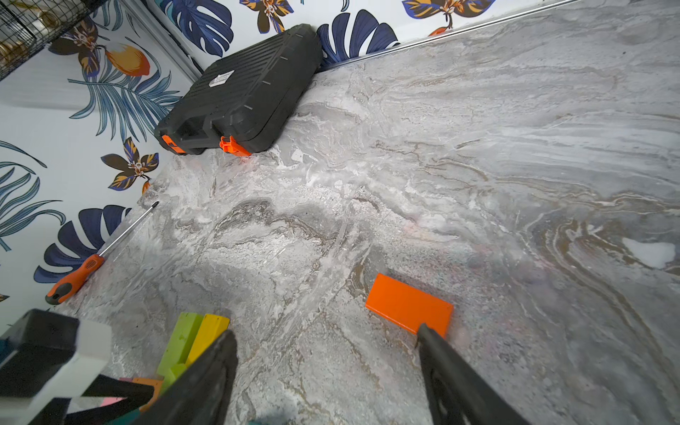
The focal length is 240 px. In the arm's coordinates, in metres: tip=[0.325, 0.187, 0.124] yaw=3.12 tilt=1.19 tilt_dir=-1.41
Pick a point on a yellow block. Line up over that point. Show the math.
Yellow block: at (216, 323)
Going straight down, the gripper lands at: (394, 376)
Gap right in the image ≈ -0.184 m
Gap up in the image ≈ 0.051 m
Image right, in the arm's axes = (cos(yaw), sin(yaw)) = (cos(3.12), sin(3.12)) = (-1.000, 0.022)
Image up, in the arm's axes = (-sin(yaw), cos(yaw)) = (-0.022, -1.000)
Move = gap right × image right + gap up × image up = -0.184 × (-1.000, 0.022) + 0.051 × (-0.022, -1.000) = (0.183, -0.055) m
Goal = tip + move = (0.325, 0.187) + (0.183, -0.055) = (0.508, 0.132) m
Length of the move = √(0.183² + (-0.055)²) = 0.191 m
Lined up before moving (within 0.02 m)? 0.191 ≥ 0.02, so no
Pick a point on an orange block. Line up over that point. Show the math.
Orange block: at (409, 307)
Going straight down, the gripper lands at: (394, 376)
Gap right in the image ≈ 0.021 m
Gap up in the image ≈ 0.038 m
Image right, in the arm's axes = (cos(yaw), sin(yaw)) = (cos(3.12), sin(3.12)) = (-1.000, 0.022)
Image up, in the arm's axes = (-sin(yaw), cos(yaw)) = (-0.022, -1.000)
Move = gap right × image right + gap up × image up = 0.021 × (-1.000, 0.022) + 0.038 × (-0.022, -1.000) = (-0.022, -0.038) m
Goal = tip + move = (0.325, 0.187) + (-0.022, -0.038) = (0.303, 0.149) m
Length of the move = √((-0.022)² + (-0.038)²) = 0.044 m
Lined up before moving (within 0.02 m)? 0.044 ≥ 0.02, so no
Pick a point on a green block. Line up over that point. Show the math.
Green block: at (178, 349)
Going straight down, the gripper lands at: (394, 376)
Gap right in the image ≈ -0.233 m
Gap up in the image ≈ 0.032 m
Image right, in the arm's axes = (cos(yaw), sin(yaw)) = (cos(3.12), sin(3.12)) = (-1.000, 0.022)
Image up, in the arm's axes = (-sin(yaw), cos(yaw)) = (-0.022, -1.000)
Move = gap right × image right + gap up × image up = -0.233 × (-1.000, 0.022) + 0.032 × (-0.022, -1.000) = (0.232, -0.037) m
Goal = tip + move = (0.325, 0.187) + (0.232, -0.037) = (0.557, 0.150) m
Length of the move = √(0.232² + (-0.037)²) = 0.235 m
Lined up before moving (within 0.02 m)? 0.235 ≥ 0.02, so no
